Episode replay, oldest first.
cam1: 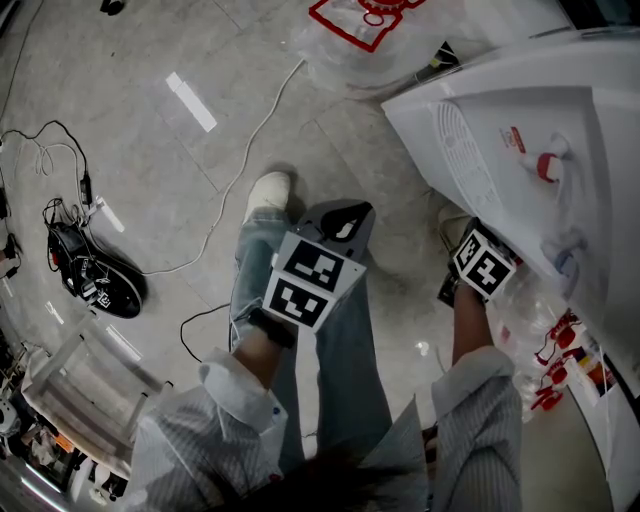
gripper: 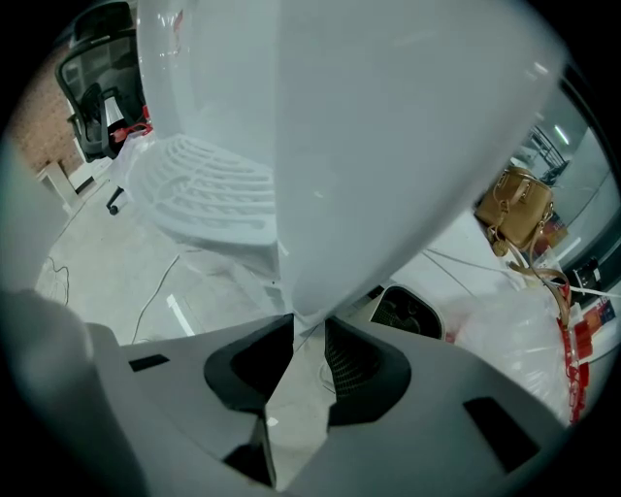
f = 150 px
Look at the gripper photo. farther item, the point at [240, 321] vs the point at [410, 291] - The point at [240, 321]
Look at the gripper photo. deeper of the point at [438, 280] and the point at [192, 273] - The point at [192, 273]
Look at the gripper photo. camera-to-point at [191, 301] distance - 39.9 cm
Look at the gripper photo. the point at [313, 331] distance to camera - 41.6 cm
